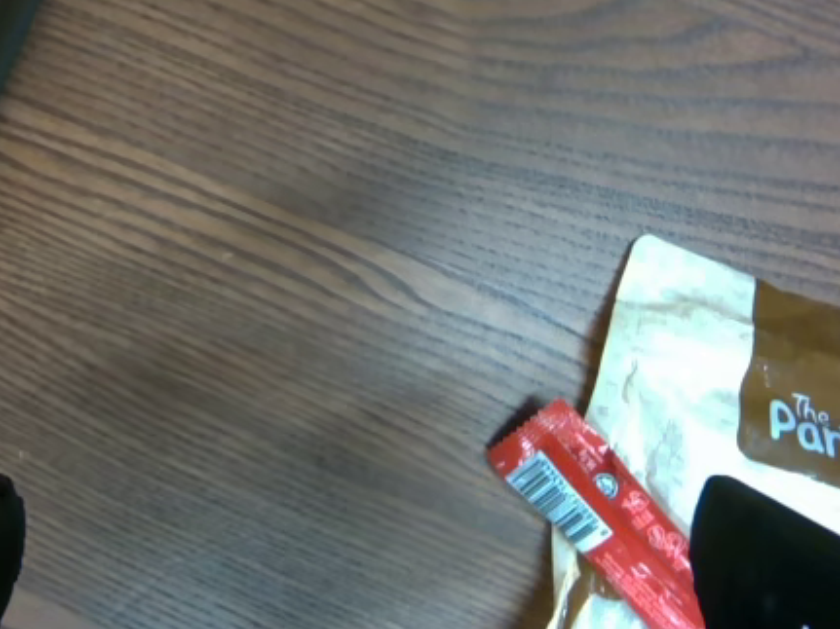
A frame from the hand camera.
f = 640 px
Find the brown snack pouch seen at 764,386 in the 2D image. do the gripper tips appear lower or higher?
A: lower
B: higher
A
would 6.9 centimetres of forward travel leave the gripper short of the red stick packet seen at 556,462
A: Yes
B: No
A
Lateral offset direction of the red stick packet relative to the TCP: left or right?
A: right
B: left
A
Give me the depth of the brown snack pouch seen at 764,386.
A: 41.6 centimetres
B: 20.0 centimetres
B
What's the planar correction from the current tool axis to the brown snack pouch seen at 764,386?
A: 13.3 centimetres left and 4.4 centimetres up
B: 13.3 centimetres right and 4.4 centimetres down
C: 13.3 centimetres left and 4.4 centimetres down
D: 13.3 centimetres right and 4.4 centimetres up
B
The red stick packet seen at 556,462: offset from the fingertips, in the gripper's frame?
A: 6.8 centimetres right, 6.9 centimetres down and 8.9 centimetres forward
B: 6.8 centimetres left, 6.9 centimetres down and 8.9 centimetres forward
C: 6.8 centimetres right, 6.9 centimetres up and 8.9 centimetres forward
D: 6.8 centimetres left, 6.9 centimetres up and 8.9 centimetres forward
A
